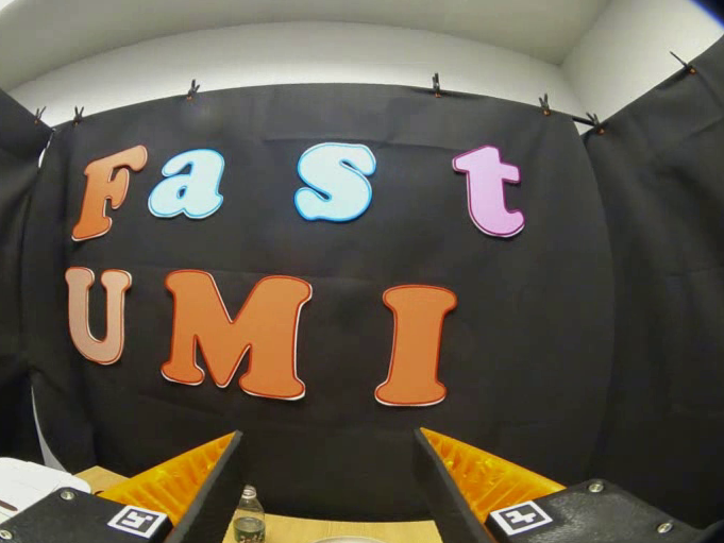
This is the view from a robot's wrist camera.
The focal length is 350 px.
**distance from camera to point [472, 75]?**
125.5 centimeters

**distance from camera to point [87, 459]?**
61.3 centimeters

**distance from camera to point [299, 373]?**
68.4 centimeters

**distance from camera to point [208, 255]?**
73.4 centimeters

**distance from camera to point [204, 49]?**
117.7 centimeters

